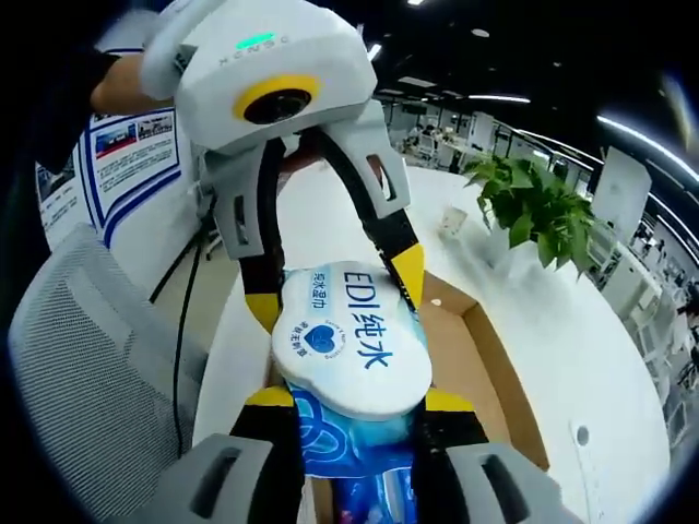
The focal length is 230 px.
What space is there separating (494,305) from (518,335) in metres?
0.088

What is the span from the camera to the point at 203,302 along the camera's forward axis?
1332mm

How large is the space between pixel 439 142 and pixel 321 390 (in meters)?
6.242

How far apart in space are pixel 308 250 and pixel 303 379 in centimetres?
45.3

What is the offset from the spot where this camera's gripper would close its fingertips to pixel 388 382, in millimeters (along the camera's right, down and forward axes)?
(0, -14, -42)

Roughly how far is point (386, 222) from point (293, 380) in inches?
3.52

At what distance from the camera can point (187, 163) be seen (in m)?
1.379

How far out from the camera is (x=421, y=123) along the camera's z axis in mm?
5014

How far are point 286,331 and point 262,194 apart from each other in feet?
0.232

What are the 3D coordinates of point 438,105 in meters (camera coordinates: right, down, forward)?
(2.054, -4.654, 4.578)

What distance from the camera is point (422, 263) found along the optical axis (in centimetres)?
13.1

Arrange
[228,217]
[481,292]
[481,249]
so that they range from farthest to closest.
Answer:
[481,249] → [481,292] → [228,217]

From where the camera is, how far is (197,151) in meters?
1.413

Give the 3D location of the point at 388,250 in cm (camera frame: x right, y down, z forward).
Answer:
(1.5, -1.6, 12.4)

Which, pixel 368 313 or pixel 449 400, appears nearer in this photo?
pixel 449 400

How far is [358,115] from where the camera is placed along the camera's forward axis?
9.1 cm

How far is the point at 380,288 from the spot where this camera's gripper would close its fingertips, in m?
0.051

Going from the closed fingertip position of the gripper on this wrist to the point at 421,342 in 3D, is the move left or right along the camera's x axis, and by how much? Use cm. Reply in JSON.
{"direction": "right", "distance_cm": 1.8}

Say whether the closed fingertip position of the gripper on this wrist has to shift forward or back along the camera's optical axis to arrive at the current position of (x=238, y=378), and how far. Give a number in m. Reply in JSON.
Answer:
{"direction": "forward", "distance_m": 0.140}

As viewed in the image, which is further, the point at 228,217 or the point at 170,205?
the point at 170,205

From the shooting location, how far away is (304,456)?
7.0 centimetres

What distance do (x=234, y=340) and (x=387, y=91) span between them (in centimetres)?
662.1

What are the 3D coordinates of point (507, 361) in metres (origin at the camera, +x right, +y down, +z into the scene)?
(0.212, 0.119, 0.271)

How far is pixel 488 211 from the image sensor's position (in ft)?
2.018

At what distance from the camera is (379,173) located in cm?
11.1

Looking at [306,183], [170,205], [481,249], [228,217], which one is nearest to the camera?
[228,217]
